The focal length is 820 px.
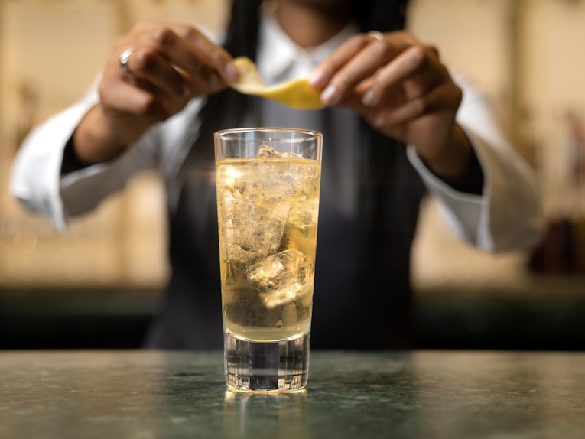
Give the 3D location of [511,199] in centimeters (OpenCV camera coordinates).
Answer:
(38, -3, 142)

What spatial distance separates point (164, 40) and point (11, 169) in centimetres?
261

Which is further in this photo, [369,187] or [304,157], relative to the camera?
[369,187]

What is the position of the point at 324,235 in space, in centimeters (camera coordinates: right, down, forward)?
(6, 3, 156)

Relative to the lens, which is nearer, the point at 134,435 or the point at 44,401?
the point at 134,435

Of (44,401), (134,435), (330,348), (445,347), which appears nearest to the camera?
(134,435)

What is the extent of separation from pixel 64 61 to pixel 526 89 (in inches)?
77.1

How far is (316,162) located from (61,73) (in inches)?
118

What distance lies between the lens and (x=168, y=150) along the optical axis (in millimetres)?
1640

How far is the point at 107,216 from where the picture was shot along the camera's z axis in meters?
3.50

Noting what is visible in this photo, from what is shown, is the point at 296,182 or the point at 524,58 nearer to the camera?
the point at 296,182

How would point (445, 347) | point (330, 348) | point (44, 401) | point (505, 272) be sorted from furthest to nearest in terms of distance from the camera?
point (505, 272)
point (445, 347)
point (330, 348)
point (44, 401)

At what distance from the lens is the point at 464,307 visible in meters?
2.13

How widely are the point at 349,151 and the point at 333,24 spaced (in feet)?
0.89

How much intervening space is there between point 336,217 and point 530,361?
26.9 inches

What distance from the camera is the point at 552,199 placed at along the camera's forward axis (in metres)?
3.17

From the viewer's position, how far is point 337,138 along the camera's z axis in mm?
1660

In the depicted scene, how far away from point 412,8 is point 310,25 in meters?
1.76

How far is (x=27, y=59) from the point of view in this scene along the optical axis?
3.49 metres

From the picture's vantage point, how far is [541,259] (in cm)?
289

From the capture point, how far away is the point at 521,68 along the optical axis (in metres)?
3.45

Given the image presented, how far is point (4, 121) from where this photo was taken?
11.5 feet

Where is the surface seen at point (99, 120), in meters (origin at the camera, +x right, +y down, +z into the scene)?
(-0.29, -0.15, 1.22)
